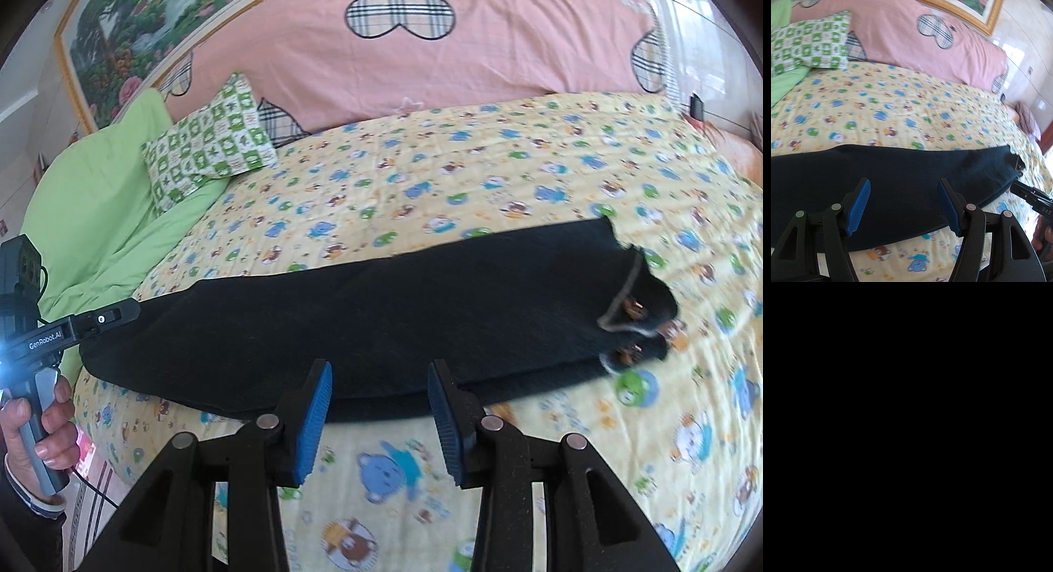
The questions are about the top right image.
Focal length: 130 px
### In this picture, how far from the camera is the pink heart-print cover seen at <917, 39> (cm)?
About 48.4cm

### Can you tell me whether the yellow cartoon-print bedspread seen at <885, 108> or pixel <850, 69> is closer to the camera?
The yellow cartoon-print bedspread seen at <885, 108>

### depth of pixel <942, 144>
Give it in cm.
About 35.4cm

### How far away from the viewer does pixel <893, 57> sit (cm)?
About 51.7cm

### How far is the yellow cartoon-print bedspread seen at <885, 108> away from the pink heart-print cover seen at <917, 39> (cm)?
About 40.2cm

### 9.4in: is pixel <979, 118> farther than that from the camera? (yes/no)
Yes

